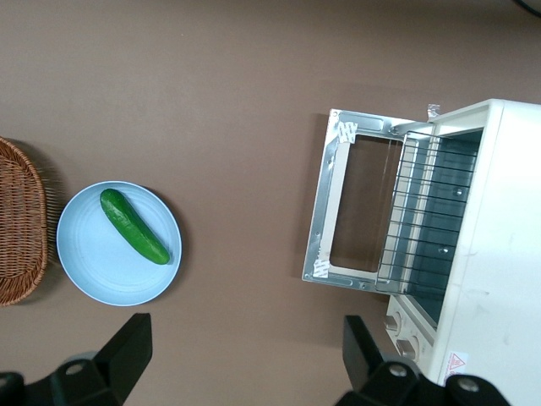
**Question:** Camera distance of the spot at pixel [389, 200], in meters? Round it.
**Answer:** 0.58 m.

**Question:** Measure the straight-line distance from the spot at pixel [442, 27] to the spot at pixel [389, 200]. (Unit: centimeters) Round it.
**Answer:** 30 cm.

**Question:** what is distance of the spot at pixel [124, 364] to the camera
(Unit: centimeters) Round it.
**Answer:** 11 cm.

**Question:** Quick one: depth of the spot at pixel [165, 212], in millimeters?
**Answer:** 576 mm.

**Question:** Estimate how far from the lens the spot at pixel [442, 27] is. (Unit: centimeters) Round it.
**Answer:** 53 cm.

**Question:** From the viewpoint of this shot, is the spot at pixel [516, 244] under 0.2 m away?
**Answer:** No.

